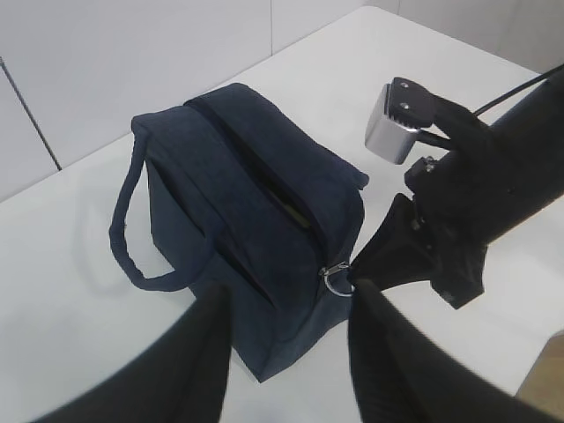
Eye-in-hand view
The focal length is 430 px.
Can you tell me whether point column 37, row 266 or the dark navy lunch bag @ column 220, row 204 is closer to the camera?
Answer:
the dark navy lunch bag @ column 220, row 204
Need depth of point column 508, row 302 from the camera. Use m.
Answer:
0.468 meters
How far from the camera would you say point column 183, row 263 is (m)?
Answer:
0.409 meters
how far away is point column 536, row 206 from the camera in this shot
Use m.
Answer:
0.257 meters
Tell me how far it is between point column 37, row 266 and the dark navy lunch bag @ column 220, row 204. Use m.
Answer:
0.297 meters
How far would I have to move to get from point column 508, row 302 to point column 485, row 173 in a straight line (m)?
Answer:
0.272 meters
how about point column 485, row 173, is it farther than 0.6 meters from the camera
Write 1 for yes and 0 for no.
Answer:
0
